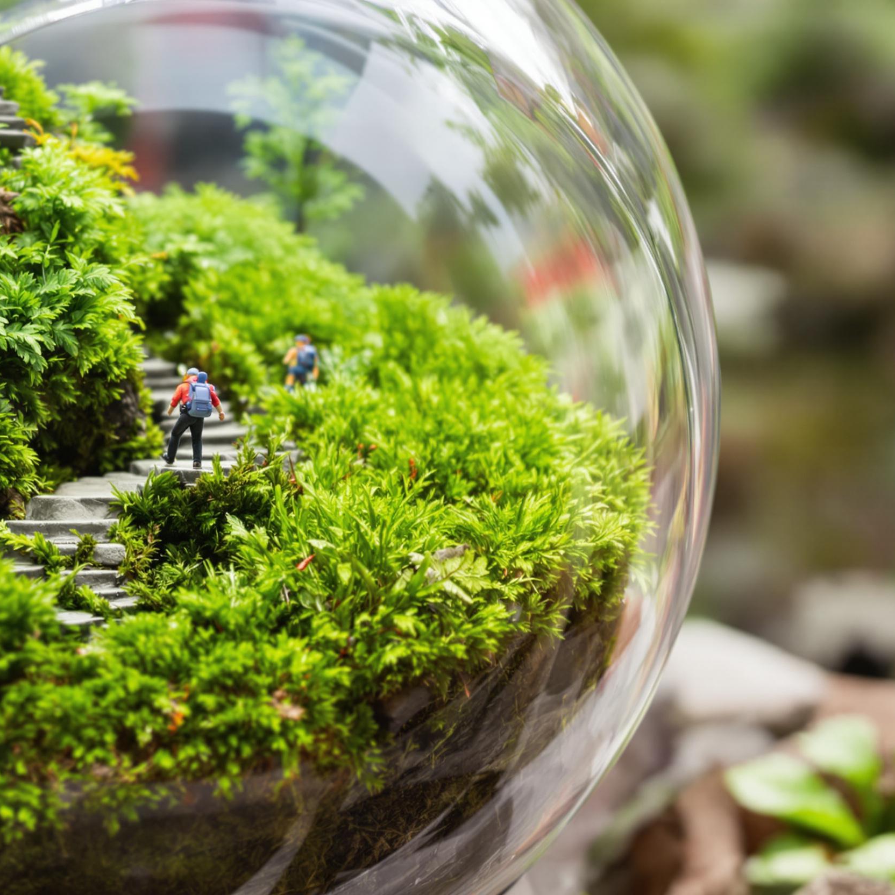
Between the small green plant at pixel 296,133 and the stone staircase at pixel 99,499, the object deeper in the scene is the small green plant.
Lengthwise, the small green plant at pixel 296,133 comes in at around 4.2 cm.
The longest measurement of the miniature hiker figurine at pixel 191,416 is around 1.7 cm.
The width across the stone staircase at pixel 99,499 works out to 2.3 cm.
Edge to edge, the miniature hiker figurine at pixel 191,416 spans 1.0 cm.
From the lens, the miniature hiker figurine at pixel 191,416 is about 22.9 cm away.
